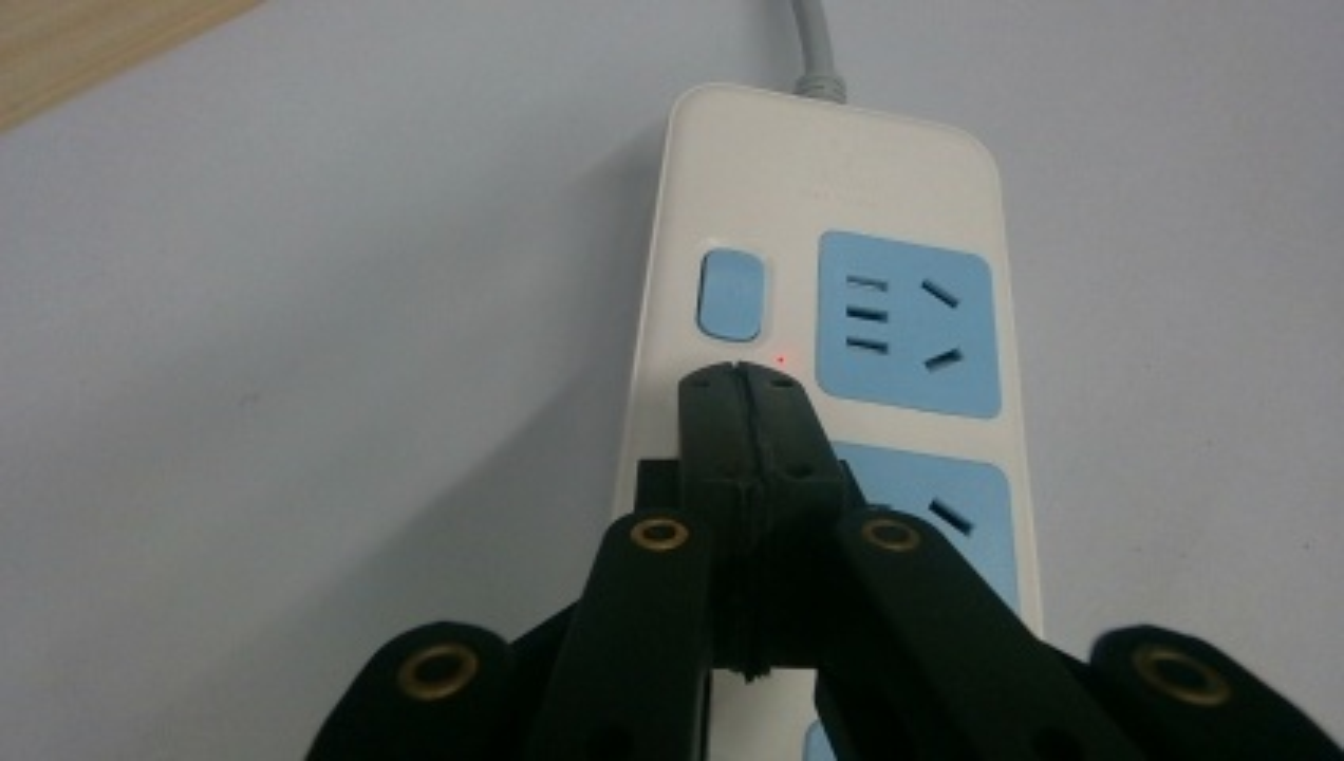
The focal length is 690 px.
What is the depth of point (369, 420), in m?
0.135
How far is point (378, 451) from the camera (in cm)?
13.3
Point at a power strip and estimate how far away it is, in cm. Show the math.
Location: (828, 258)
Edge pixels: (642, 322), (1015, 378)
Apparent span = sqrt((1015 - 642)^2 + (378 - 322)^2) = 377 px
Real span: about 6.8 cm
Distance from the camera = focal length * real span / apparent span = 690 * 6.8 / 377 = 12.4 cm
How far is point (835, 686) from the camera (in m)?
0.074
